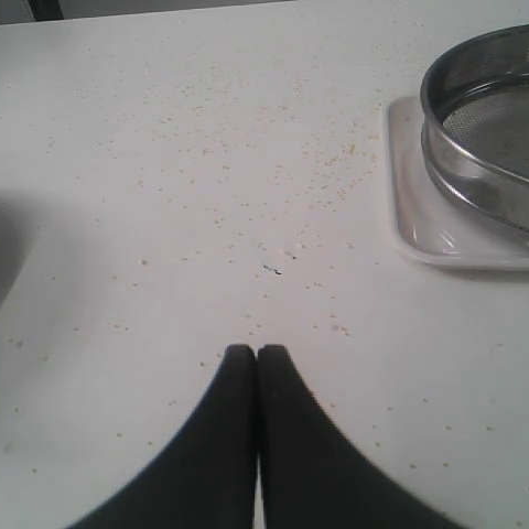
How far does the TCP still need to travel forward to reach the level of the sieve at <511, 98>? Approx. 32.0 centimetres.
Is the sieve at <511, 98> located on the left relative to the gripper in this image? No.
What is the vertical displacement of the sieve at <511, 98> from the gripper axis in the gripper's frame? Offset is 2.7 centimetres up.
